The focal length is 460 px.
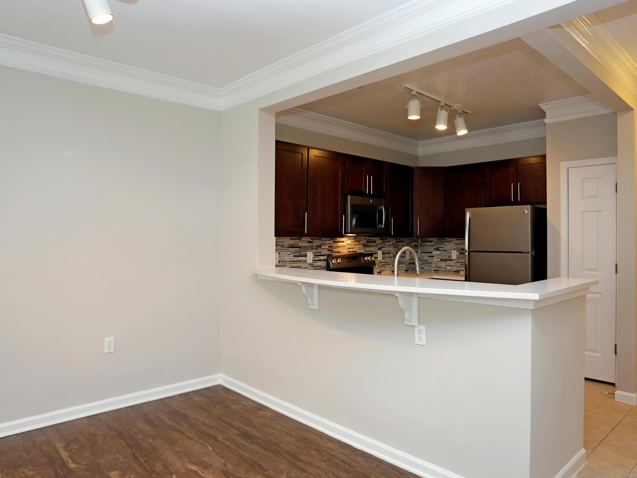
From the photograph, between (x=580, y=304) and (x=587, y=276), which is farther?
(x=587, y=276)

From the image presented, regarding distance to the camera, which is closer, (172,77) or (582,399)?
(582,399)

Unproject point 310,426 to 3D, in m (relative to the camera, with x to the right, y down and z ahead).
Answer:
(-0.05, 1.27, 3.11)

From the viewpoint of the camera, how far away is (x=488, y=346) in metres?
2.27

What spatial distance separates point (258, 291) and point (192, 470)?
4.68 ft

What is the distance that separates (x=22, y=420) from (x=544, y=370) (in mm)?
3163

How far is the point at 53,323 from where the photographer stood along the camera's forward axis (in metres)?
3.10

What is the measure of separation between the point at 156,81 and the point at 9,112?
3.45 feet

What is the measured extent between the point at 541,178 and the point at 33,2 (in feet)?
14.6

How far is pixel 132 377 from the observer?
3.49 m

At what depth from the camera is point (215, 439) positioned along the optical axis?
288 centimetres

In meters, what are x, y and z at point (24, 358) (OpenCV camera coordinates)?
(-1.95, 0.79, 2.98)

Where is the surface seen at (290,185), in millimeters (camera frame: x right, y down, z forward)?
(-258, -486, 4205)

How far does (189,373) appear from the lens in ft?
12.5

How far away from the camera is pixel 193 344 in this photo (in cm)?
384

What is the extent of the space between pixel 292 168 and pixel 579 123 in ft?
8.58

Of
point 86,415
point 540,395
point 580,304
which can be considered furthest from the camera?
point 86,415

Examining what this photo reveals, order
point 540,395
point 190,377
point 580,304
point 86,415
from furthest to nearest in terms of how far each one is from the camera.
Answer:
point 190,377, point 86,415, point 580,304, point 540,395

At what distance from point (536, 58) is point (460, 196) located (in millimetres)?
2265

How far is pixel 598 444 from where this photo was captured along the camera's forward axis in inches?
116

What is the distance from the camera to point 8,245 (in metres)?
2.92

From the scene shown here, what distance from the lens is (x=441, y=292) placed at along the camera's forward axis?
2168 mm

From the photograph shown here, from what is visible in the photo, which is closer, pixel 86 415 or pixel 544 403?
pixel 544 403
